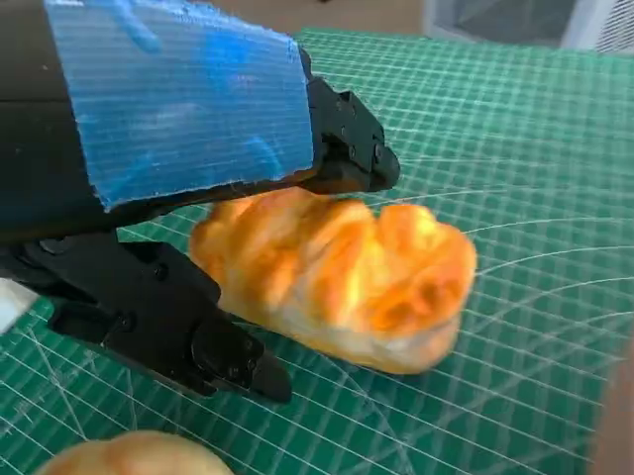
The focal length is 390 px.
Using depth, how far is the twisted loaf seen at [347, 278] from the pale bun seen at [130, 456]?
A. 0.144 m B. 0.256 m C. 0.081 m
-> C
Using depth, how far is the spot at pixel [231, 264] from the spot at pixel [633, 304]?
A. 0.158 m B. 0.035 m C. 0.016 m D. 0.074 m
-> A
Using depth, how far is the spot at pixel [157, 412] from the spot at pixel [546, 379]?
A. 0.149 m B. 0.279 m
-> A
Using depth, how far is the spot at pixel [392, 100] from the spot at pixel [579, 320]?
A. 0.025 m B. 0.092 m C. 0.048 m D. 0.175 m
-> D
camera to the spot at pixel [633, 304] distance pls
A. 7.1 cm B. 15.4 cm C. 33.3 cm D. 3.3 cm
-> B
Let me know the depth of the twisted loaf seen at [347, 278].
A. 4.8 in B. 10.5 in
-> A
